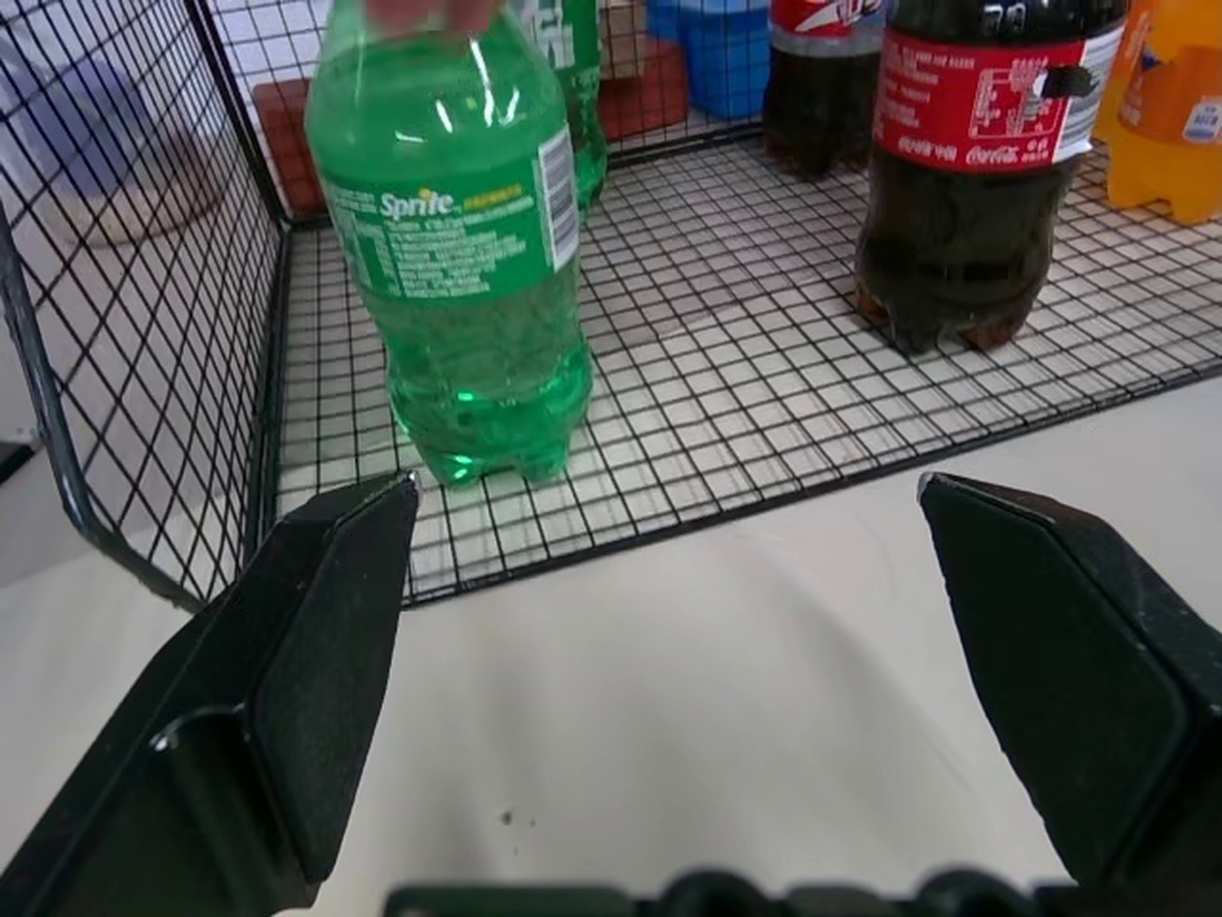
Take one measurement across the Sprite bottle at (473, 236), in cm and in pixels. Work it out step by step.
True size ≈ 5.8 cm
Edge pixels: (343, 252), (578, 225)
Apparent size = √((578 - 343)² + (252 - 225)²) = 237 px
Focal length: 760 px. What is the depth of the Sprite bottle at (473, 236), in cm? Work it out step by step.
Depth = focal length · true size / apparent size = 760 · 5.8 / 237 = 18.6 cm
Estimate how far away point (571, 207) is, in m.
0.188
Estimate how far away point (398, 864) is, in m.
0.157
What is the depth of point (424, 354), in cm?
19.5
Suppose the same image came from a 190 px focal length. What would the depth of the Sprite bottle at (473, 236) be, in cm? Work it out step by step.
Depth = focal length · true size / apparent size = 190 · 5.8 / 237 = 4.6 cm
